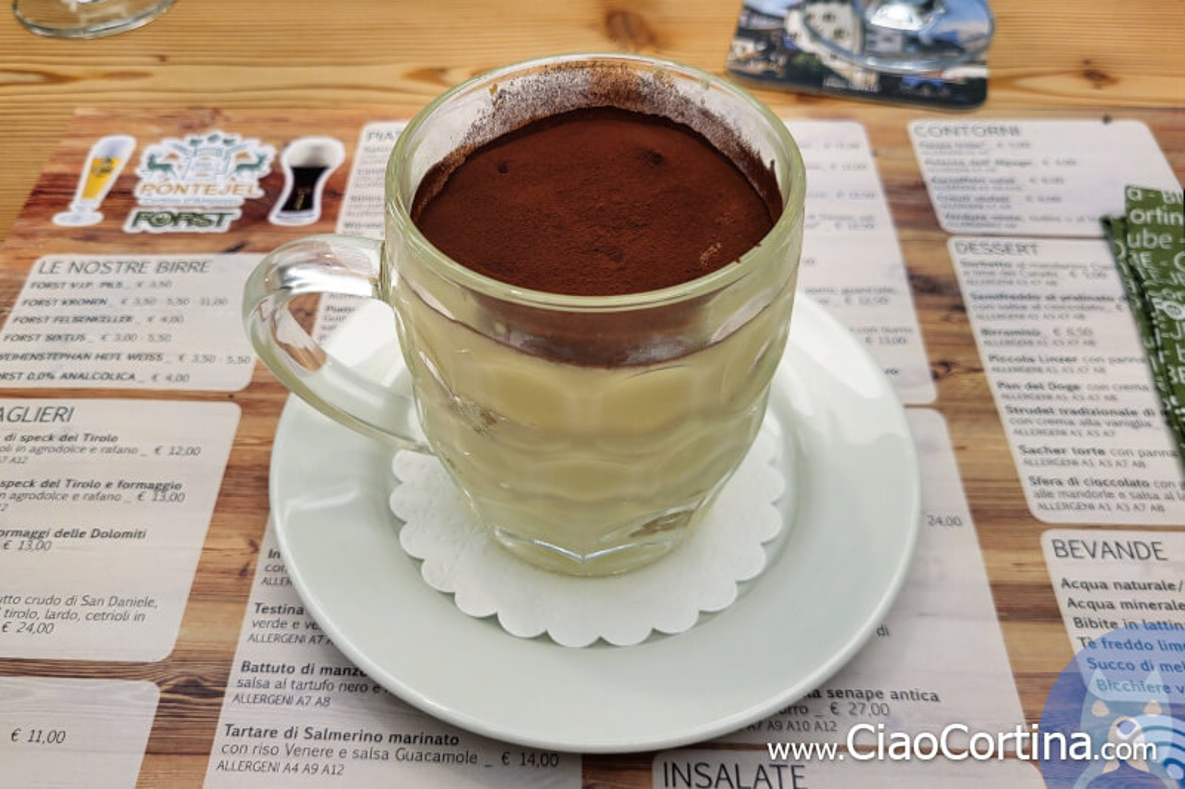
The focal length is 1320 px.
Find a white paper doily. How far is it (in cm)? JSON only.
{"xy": [590, 597], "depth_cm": 31.0}
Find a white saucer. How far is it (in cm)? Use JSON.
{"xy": [653, 671], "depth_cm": 28.6}
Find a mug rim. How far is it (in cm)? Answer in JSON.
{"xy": [594, 301], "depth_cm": 25.9}
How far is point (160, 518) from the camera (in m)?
0.340
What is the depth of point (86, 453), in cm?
35.8
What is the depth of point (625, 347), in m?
0.266
